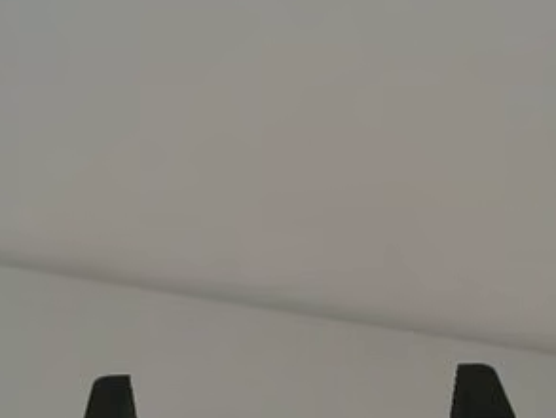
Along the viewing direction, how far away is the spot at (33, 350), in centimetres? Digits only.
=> 40.3
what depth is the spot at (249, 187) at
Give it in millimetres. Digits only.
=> 439
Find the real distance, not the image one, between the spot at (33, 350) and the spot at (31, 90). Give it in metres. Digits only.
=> 0.153
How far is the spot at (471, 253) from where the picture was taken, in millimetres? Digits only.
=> 423
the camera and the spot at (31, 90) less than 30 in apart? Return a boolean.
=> True
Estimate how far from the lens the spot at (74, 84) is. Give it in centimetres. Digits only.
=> 43.6
